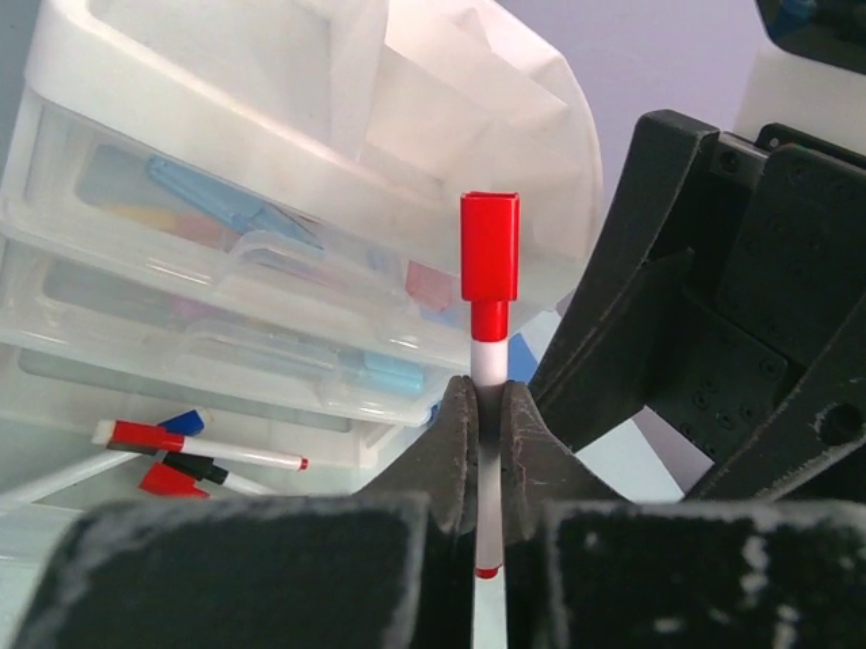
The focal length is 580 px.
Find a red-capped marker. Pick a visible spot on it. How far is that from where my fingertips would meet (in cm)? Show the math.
Where the fingertips would meet: pixel (497, 396), depth ≈ 14.9 cm
Red-capped marker: pixel (123, 436), depth ≈ 29.5 cm
Forward = object depth − fingertip depth = 29.5 − 14.9 = 14.6 cm
Right of the fingertips ≈ -19.3 cm
Down from the fingertips ≈ 3.8 cm
Total distance = √(forward² + right² + down²) = √(14.6² + (-19.3)² + 3.8²) = 24.5 cm
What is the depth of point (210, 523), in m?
0.034
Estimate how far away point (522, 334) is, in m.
0.657
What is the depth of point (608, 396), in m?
0.181
